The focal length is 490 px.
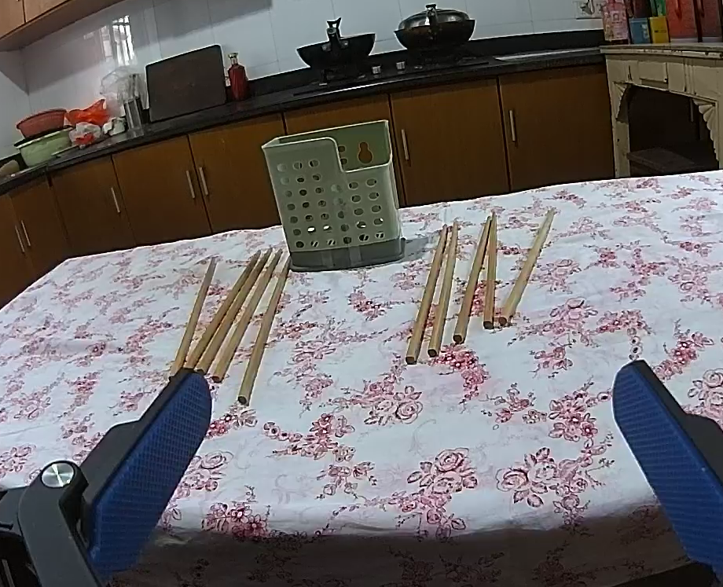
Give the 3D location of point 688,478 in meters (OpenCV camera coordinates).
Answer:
(0.059, 0.037, 0.071)

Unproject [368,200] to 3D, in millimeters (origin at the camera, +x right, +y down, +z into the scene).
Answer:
(6, -95, 496)

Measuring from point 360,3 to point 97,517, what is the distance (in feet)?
7.389

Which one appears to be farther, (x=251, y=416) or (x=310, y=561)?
(x=251, y=416)

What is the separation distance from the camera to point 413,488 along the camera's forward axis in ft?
0.819

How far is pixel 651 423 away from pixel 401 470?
19.3 centimetres

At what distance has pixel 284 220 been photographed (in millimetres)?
524

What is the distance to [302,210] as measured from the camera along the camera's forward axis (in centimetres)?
51.1

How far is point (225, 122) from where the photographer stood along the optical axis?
1.640 m

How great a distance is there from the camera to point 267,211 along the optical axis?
1.785 metres

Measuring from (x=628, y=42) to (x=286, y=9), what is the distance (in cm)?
158.6

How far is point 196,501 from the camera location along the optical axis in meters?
0.258

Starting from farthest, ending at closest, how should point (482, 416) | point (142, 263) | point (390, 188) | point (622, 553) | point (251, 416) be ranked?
point (142, 263) → point (390, 188) → point (251, 416) → point (482, 416) → point (622, 553)

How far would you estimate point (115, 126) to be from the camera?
214.4 centimetres

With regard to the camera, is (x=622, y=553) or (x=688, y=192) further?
(x=688, y=192)

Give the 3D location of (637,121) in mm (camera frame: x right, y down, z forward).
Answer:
(972, -591, 1435)

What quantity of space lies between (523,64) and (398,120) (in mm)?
481

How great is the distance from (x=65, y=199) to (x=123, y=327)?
175.8 cm

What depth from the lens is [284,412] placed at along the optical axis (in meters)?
0.328

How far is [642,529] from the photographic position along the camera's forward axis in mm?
204

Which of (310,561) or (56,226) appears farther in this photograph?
(56,226)

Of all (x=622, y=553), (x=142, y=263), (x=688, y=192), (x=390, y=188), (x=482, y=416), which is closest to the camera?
(x=622, y=553)

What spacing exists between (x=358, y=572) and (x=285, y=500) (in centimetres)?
5.8
